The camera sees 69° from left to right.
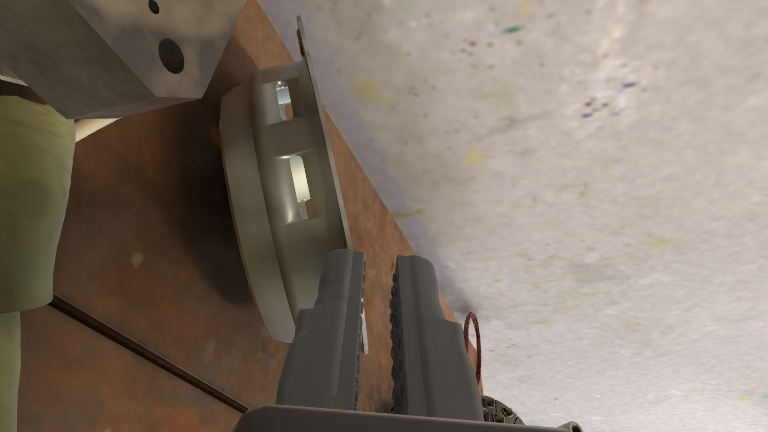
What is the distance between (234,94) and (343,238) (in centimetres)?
7.0

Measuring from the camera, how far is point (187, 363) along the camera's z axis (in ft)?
0.727

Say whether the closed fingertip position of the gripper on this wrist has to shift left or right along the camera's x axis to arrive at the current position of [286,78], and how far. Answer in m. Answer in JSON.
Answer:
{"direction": "left", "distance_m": 0.032}

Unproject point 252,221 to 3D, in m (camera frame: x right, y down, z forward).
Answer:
(-0.042, 0.002, 0.180)

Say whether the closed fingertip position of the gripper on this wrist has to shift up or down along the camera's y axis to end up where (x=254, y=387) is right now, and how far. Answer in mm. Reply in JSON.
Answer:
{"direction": "down", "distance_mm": 61}

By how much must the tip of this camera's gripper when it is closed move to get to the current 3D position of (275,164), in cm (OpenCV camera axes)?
(-3.3, -3.5, 1.0)

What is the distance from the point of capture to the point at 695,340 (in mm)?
638

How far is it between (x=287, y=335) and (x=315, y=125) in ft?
0.257

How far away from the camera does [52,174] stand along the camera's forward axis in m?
0.135

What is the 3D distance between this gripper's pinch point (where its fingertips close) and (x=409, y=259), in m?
0.013

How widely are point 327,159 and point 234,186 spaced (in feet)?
0.105

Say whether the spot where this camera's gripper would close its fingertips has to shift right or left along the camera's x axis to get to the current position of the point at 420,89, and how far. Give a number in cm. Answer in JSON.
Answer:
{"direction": "right", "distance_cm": 2.7}

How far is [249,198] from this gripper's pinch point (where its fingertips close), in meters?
0.049

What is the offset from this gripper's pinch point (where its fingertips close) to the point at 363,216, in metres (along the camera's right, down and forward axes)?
(-0.013, -0.018, 0.228)

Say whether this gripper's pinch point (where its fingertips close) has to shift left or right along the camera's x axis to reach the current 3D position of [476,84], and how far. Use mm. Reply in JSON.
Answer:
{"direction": "right", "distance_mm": 64}

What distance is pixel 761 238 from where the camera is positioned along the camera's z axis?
0.470 metres

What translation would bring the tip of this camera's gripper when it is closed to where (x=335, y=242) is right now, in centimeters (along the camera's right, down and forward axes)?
(-1.4, -1.0, 1.2)

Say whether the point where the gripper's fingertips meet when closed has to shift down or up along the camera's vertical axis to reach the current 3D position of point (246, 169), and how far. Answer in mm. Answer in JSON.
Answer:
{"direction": "up", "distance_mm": 34}

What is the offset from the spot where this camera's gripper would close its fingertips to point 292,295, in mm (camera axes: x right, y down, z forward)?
(-28, 8, 18)

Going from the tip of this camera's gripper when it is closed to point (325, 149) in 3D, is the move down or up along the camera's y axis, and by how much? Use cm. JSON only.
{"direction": "up", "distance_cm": 4.0}
